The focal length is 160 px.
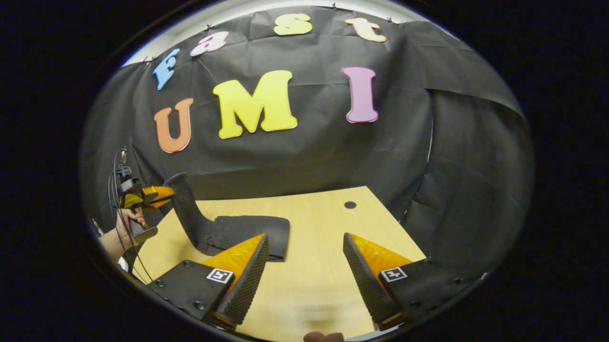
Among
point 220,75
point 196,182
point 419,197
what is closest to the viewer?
point 220,75

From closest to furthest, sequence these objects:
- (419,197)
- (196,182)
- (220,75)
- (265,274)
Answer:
(265,274) < (220,75) < (196,182) < (419,197)

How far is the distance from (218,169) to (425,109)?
45.06 inches

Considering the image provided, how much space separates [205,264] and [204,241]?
50.2 cm

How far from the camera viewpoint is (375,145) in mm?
676

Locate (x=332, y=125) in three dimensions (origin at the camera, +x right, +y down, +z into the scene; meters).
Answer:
(0.110, -0.232, 0.596)

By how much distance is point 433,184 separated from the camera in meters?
0.675

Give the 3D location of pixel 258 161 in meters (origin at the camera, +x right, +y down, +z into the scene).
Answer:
(-0.207, -0.066, 0.643)

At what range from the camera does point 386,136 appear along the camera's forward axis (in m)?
0.654

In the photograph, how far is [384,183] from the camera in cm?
76.6

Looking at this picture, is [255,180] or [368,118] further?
[255,180]

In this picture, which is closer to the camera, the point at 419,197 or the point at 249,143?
the point at 249,143

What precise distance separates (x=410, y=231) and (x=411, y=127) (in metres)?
0.802

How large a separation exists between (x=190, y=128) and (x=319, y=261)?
0.827m

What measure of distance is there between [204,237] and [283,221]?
12.64 inches

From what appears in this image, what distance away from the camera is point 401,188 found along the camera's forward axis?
754 mm

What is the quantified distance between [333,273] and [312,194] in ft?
1.522

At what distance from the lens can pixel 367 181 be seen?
773 mm

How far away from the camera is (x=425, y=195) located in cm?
73.3

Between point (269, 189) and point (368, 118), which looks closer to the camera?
point (368, 118)

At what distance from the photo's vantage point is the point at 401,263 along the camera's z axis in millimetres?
75

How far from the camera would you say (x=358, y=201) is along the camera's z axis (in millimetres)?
649

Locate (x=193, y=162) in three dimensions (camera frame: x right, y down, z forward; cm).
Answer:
(-56.6, -7.1, 62.2)
